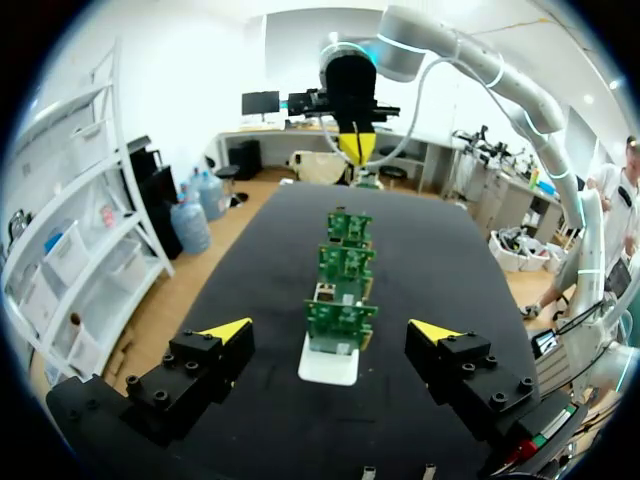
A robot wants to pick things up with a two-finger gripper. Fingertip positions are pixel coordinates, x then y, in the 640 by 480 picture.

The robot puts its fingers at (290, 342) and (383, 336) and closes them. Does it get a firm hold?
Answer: No

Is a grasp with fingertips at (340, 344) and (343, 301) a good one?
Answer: Yes

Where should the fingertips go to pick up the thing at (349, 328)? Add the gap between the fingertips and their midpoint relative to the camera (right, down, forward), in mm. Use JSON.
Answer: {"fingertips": [[295, 316], [381, 325]], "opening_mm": 87, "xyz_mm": [9, 76, 200]}

